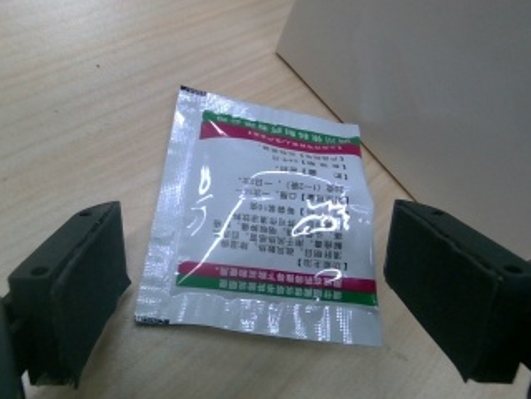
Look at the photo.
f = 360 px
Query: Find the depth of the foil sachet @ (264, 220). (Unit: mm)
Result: 111 millimetres
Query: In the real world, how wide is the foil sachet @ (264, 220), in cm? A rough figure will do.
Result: 7 centimetres
